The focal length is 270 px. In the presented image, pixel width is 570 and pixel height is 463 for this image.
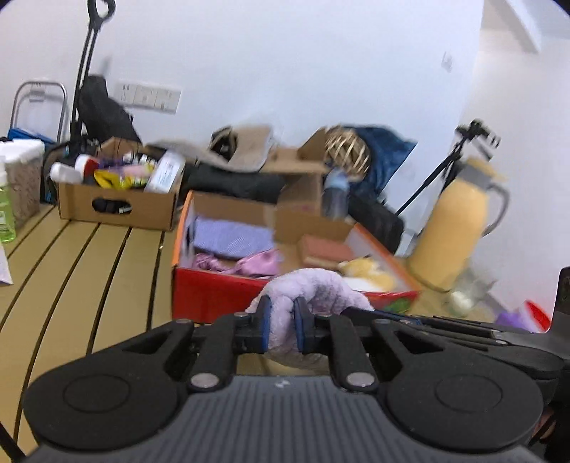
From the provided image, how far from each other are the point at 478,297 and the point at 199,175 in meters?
0.639

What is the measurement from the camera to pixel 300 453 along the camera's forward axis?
0.122 ft

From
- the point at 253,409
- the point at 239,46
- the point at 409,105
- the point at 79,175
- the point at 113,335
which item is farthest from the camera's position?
the point at 409,105

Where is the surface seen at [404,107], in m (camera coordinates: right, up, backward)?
(0.578, 0.623, -1.063)

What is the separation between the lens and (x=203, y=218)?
43.1 cm

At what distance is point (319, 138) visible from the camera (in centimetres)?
73.1

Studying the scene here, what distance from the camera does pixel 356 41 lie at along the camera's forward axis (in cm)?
86.0

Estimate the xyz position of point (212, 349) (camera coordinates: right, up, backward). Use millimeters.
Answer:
(-22, -34, -75)

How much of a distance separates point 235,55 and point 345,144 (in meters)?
0.530

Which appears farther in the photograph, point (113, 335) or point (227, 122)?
point (227, 122)

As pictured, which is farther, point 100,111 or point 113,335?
point 100,111

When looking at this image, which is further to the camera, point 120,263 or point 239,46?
point 239,46

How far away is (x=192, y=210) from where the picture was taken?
0.414 meters

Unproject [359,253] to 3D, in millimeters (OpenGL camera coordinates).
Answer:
(144, -29, -489)

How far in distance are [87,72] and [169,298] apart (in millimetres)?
731

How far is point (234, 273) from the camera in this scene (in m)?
0.309

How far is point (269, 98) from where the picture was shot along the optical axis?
0.904 meters

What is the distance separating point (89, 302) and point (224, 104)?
2.787 feet

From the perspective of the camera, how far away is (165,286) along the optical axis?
1.005 feet

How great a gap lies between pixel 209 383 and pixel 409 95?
53.63 inches

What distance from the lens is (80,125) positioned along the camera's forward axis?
21.75 inches

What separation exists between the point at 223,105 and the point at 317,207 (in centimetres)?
53.4

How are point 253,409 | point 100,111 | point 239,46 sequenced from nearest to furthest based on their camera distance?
point 253,409, point 100,111, point 239,46
